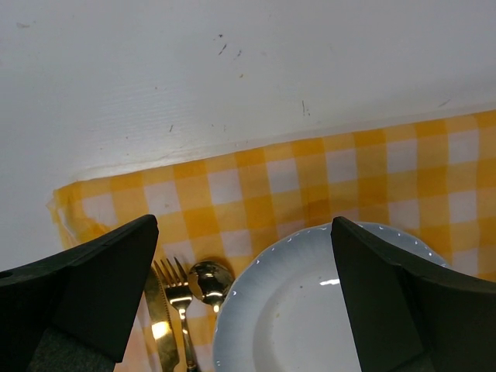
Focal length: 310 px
Looking down the gripper's axis, the fingertips are behind the fork by 1.5 cm.
Measured left/right from the fingertips, the yellow checked cloth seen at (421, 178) sits 14.4 cm to the right.
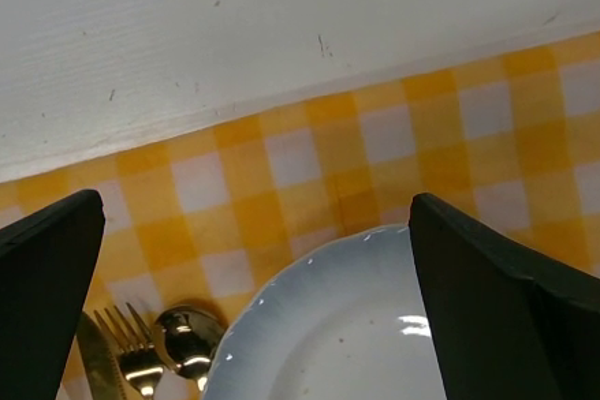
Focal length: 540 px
Looking down the gripper's axis, the fingertips are behind the yellow checked cloth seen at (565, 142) by 8.9 cm.
Measured left/right from the fingertips, the plate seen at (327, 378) sits 3.3 cm to the right.
